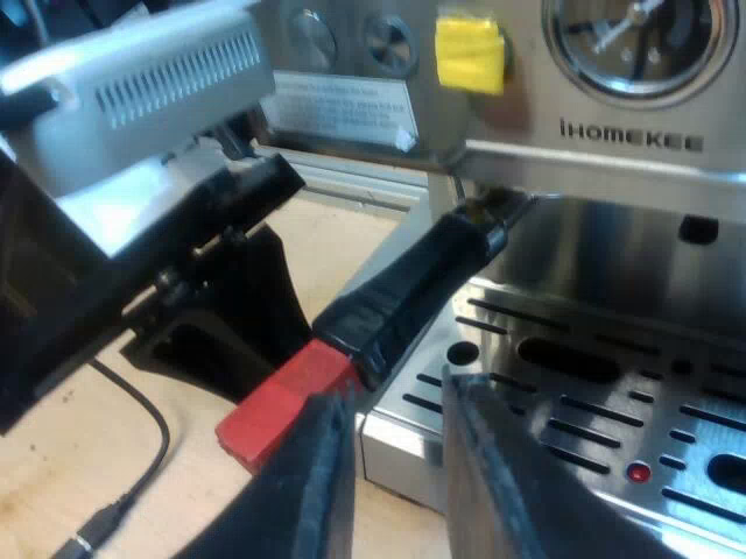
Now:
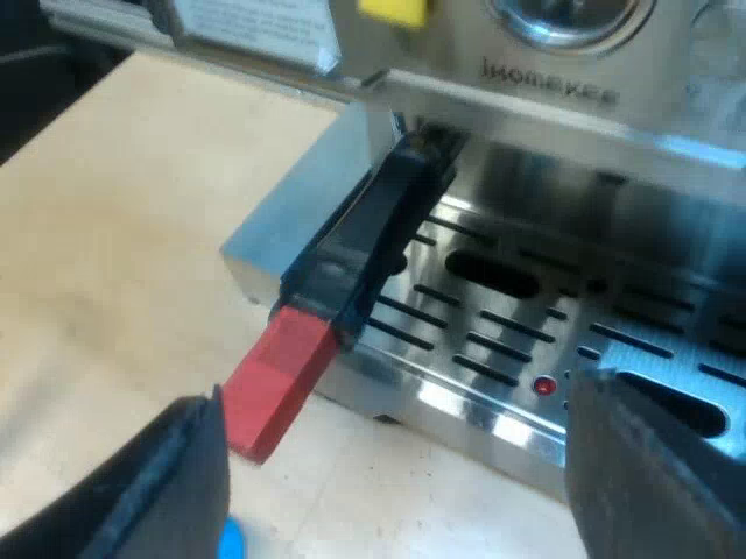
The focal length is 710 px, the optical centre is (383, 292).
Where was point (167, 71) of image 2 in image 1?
hidden
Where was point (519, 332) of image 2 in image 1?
[602, 416]
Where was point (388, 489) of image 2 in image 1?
out of view
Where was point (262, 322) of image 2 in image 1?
hidden
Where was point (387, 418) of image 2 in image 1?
hidden
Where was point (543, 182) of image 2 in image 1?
[614, 263]
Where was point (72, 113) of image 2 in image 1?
hidden
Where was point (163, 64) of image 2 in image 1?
hidden
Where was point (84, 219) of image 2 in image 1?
hidden
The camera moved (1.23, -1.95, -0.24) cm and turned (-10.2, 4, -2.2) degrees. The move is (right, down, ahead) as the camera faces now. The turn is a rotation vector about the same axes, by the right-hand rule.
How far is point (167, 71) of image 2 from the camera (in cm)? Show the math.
Same point in image 1: hidden, so can't triangulate
Depth ~ 68.1 cm
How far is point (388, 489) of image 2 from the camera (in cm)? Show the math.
Same point in image 1: out of view, so can't triangulate
Depth ~ 39.5 cm
